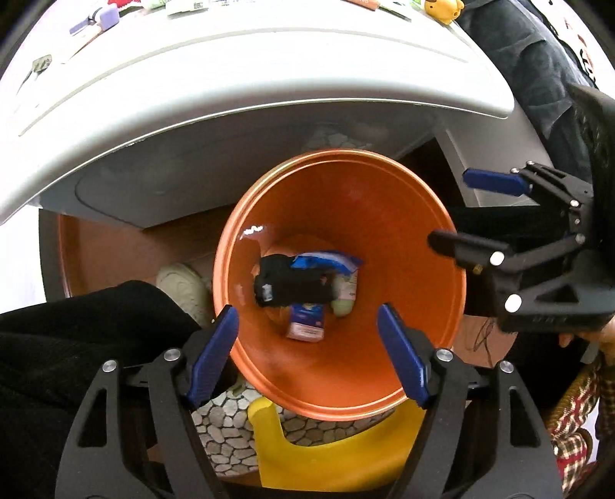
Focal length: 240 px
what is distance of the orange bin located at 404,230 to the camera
10.1 inches
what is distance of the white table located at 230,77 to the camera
3.8 inches
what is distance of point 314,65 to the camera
4.3 inches
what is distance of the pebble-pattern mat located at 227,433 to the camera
13.9 inches
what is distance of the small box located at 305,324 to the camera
13.0 inches
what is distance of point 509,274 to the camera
3.1 inches
